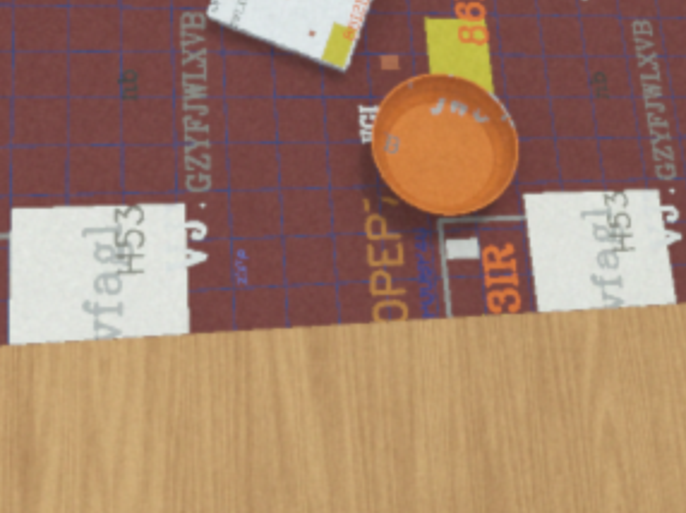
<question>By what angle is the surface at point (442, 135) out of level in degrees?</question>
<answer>0</answer>
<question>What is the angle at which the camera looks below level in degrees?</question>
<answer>75</answer>
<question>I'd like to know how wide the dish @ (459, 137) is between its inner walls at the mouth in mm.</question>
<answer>68</answer>
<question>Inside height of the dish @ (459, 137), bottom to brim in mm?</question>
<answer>13</answer>
